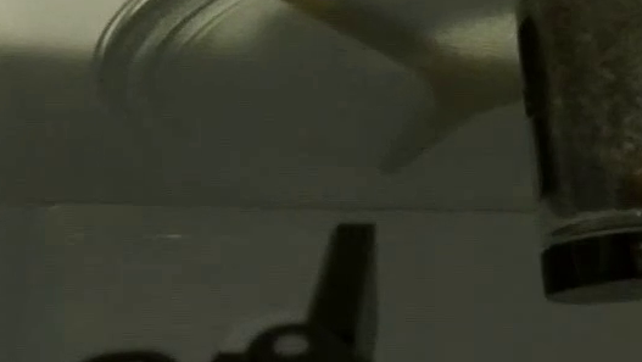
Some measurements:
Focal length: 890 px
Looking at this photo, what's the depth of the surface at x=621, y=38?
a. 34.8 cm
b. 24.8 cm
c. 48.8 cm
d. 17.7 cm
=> b
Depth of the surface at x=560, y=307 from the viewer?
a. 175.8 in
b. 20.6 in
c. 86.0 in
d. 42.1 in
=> b
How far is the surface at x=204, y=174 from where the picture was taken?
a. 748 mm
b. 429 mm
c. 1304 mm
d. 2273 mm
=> b
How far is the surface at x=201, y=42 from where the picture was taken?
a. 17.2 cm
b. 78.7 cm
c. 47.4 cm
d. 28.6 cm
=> d
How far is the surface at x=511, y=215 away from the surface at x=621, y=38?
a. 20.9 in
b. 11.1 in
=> b
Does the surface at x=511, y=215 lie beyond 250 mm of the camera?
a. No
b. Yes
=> b
